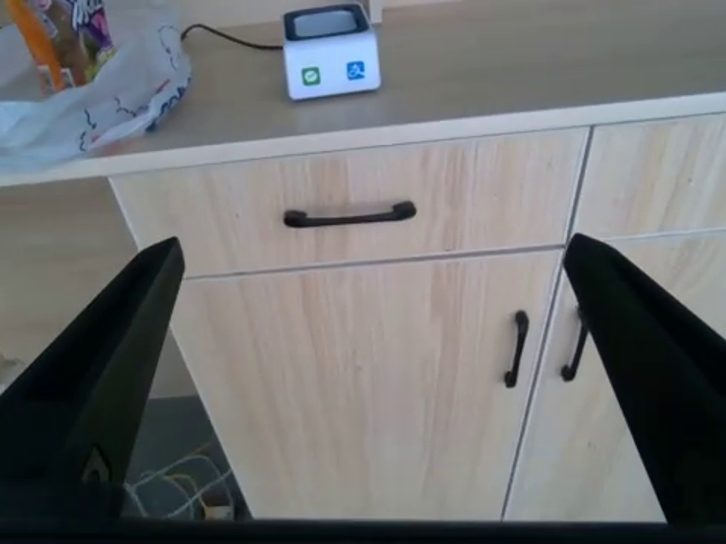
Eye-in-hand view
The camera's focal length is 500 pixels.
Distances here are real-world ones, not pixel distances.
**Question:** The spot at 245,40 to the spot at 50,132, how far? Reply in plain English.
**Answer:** The vector from the spot at 245,40 to the spot at 50,132 has a length of 42.2 cm.

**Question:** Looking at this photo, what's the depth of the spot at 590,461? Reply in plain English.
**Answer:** The depth at the spot at 590,461 is 81.3 cm.

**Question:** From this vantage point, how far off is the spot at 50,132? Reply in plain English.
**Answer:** The camera's distance to the spot at 50,132 comes out to 35.8 cm.

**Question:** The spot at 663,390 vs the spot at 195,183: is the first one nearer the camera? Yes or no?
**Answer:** yes

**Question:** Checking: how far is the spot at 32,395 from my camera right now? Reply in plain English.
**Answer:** Looking through the camera, the spot at 32,395 is about 7.1 cm away.

